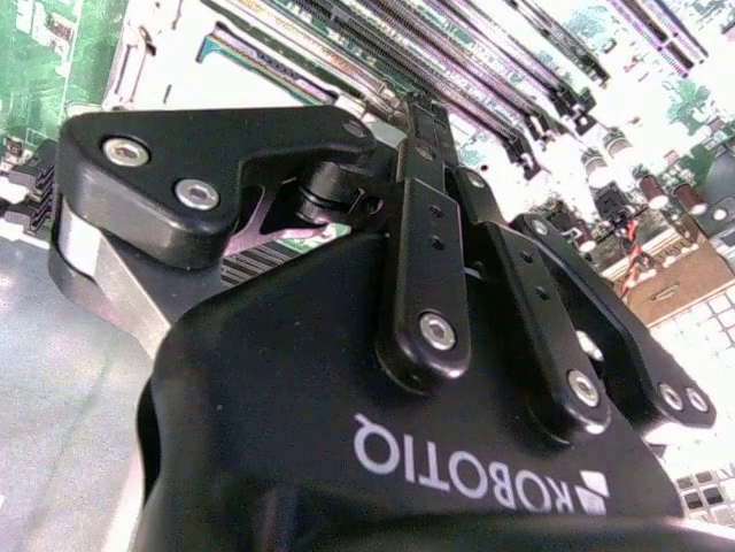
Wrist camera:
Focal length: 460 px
<question>Give the depth of point (91, 235) relative to the camera. Measure in cm.</question>
<answer>7.3 cm</answer>
<question>Quick check: how far is point (594, 266) from point (264, 124)? Measure in cm.</question>
<answer>15.2 cm</answer>
<question>Of point (264, 124) and point (588, 236), is the latter farther from the camera? (Y/N)</question>
<answer>Y</answer>
<question>From point (91, 235), how far is point (41, 483)? Measure in cm.</question>
<answer>11.6 cm</answer>
<question>depth from camera for point (594, 266)
Measure in cm.</question>
<answer>18.9 cm</answer>
<question>Q: distance between point (155, 125) and point (588, 236)? Measure in cm.</question>
<answer>15.9 cm</answer>
<question>which one is more distant point (41, 483) or point (155, 125)</question>
<answer>point (41, 483)</answer>
<question>If I'm looking through this camera, how far away is point (544, 365)? Measure in cm.</question>
<answer>7.0 cm</answer>
